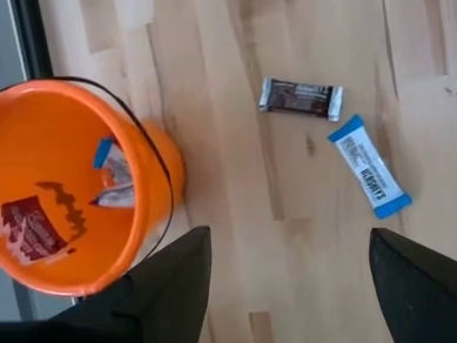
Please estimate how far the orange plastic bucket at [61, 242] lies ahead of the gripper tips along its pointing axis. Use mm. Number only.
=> 214
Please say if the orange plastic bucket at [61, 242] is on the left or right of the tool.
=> left
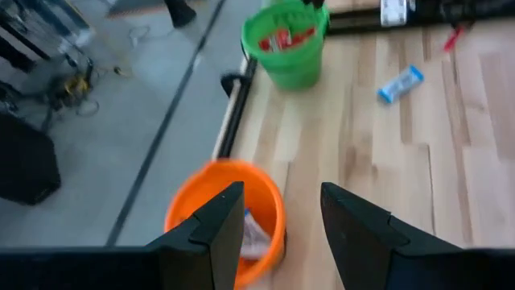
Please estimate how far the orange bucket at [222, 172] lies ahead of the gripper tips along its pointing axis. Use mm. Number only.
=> 251
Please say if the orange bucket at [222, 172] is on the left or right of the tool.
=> left
